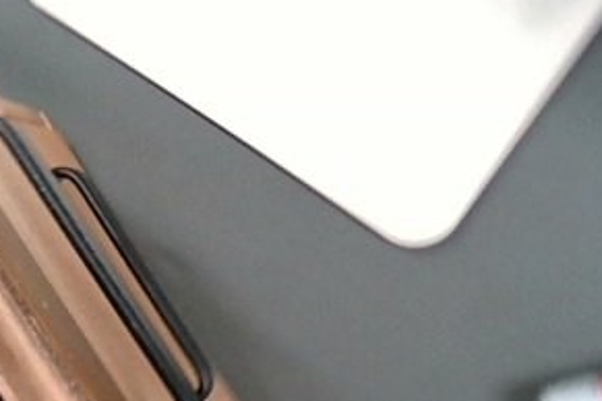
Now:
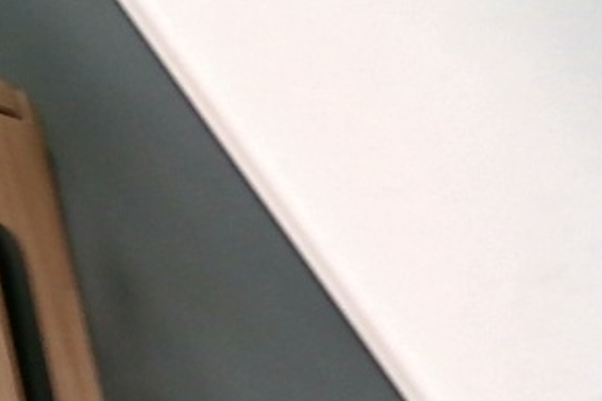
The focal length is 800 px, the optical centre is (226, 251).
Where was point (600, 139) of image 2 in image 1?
[398, 10]
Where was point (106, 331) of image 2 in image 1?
[144, 241]
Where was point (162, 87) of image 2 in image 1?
[125, 77]
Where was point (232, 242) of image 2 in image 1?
[202, 155]
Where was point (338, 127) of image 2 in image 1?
[241, 61]
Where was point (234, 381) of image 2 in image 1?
[234, 240]
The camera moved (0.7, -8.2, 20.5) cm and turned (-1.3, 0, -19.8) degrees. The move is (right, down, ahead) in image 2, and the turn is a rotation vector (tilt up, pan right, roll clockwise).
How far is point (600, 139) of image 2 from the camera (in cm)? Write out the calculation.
Match in image 1: (398, 10)
Lens distortion: small
Without the rotation = (398, 10) rotated by (1.3, 0, 19.8) degrees = (474, 64)
Shift in x = 474 - 600 = -126 px
Pixels from centre = 474 - 226 = 248 px
Depth = (focal length * move right - pixels from centre * move ahead) / shift = (800 * 0.7 - 248 * 20.5) / (-126) = (560 - 5084) / (-126) = -4524 / (-126) = 35.9 cm
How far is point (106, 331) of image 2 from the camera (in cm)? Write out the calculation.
Match in image 1: (144, 241)
Lens distortion: small
Without the rotation = (144, 241) rotated by (1.3, 0, 19.8) degrees = (155, 196)
Shift in y = 196 - 331 = -135 px
Pixels from centre = 196 - 251 = -55 px
Depth = (focal length * move down - pixels from centre * move ahead) / shift = (800 * (-8.2) - (-55) * 20.5) / (-135) = (-6560 - (-1127.5)) / (-135) = -5432.5 / (-135) = 40.2 cm
